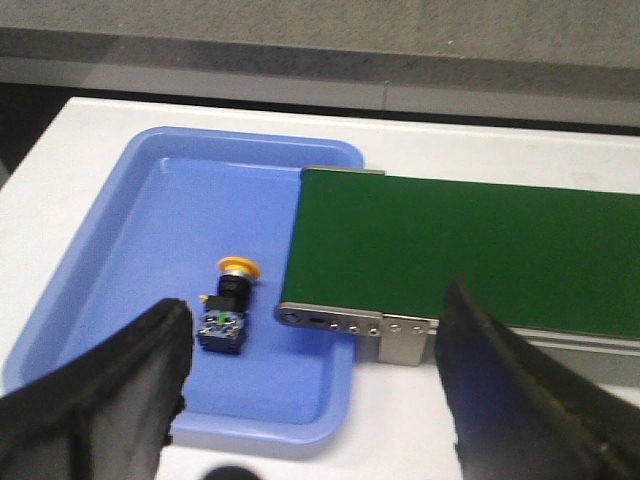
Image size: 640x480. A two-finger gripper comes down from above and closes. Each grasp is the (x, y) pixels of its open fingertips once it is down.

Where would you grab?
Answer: [[194, 307], [262, 313]]

